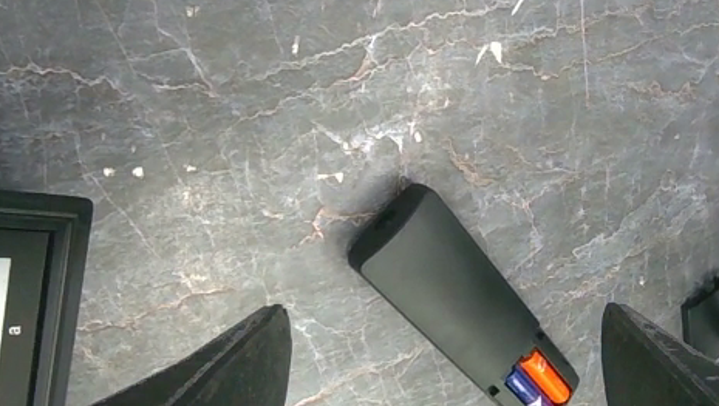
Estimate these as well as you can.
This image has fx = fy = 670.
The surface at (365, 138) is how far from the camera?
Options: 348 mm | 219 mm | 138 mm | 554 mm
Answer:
219 mm
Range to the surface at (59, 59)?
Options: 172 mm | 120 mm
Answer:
172 mm
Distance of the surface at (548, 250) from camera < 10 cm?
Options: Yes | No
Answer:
No
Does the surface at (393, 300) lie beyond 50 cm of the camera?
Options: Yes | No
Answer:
No
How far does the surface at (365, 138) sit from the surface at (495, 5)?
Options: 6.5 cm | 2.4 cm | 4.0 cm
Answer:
6.5 cm
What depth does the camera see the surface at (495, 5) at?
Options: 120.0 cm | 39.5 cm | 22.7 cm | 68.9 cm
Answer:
22.7 cm
